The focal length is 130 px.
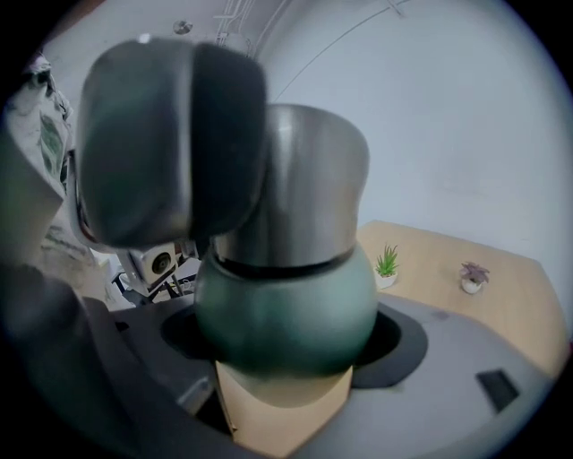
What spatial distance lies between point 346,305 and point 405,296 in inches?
14.92

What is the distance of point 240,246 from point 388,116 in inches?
38.88

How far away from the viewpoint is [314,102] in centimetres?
90.3

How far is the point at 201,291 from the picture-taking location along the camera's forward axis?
65mm

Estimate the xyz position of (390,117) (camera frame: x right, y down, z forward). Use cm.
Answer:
(57.6, -61.2, 52.3)

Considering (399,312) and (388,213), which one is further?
(388,213)

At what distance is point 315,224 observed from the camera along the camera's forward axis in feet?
0.201

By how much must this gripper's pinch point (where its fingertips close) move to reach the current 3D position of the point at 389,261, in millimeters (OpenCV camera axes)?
(274, 37, 194)

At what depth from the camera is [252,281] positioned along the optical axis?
6.0cm

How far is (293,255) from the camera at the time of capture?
6.1cm

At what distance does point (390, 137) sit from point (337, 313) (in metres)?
0.940

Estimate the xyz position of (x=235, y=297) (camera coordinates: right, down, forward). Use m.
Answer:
(-0.026, 0.035, 0.060)

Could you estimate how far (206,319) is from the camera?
0.204 ft

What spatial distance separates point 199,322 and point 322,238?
89 millimetres

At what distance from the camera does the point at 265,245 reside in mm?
60

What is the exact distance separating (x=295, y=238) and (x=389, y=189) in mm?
913

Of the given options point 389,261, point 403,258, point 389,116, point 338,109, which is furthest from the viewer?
point 338,109

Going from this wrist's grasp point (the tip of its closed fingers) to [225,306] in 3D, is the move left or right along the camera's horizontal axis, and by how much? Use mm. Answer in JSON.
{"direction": "left", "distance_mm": 25}

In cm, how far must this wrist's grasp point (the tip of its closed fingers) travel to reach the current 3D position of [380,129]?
97.4

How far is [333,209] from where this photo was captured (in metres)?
0.062

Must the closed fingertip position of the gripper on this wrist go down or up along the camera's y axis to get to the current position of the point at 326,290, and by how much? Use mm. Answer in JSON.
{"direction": "up", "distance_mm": 23}

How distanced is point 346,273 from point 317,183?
0.153ft

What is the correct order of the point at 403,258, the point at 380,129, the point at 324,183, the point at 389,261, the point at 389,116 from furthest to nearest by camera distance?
1. the point at 380,129
2. the point at 389,116
3. the point at 403,258
4. the point at 389,261
5. the point at 324,183

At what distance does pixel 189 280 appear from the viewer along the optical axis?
168.2 cm

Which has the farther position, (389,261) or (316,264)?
(389,261)

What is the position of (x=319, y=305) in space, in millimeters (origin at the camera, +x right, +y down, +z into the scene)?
(15, 38, 59)
